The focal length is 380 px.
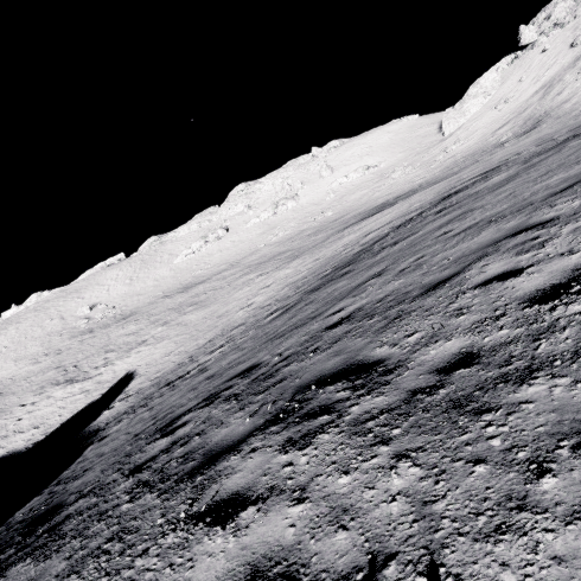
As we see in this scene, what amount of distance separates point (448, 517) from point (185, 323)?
37.3 m

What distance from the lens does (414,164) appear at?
198ft

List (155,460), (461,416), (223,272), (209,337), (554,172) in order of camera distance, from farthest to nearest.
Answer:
1. (223,272)
2. (209,337)
3. (554,172)
4. (155,460)
5. (461,416)

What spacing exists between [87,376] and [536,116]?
55341mm

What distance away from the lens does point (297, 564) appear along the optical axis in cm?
224

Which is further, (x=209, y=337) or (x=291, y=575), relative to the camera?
(x=209, y=337)

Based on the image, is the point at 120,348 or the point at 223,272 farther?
the point at 223,272

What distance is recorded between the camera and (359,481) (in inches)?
103

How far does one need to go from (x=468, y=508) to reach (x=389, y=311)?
4239 mm

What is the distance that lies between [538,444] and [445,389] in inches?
40.0

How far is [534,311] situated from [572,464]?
2.10m

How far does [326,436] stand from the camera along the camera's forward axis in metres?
3.38

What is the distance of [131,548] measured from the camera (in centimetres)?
333

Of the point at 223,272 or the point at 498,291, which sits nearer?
the point at 498,291

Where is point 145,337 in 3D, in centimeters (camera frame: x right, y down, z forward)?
(-1532, 481, 3988)

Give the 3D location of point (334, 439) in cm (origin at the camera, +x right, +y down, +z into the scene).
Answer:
(37, 123, 327)

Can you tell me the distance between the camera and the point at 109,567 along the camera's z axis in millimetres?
3225

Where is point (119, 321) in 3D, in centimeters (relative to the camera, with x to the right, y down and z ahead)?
(-2472, 438, 5436)

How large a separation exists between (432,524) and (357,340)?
3.52 meters

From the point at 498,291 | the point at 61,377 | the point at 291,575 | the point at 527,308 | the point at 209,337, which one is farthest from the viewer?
the point at 61,377

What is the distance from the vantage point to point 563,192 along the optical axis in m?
7.38

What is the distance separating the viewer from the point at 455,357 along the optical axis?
11.9 ft

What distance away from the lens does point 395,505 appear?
2.27m
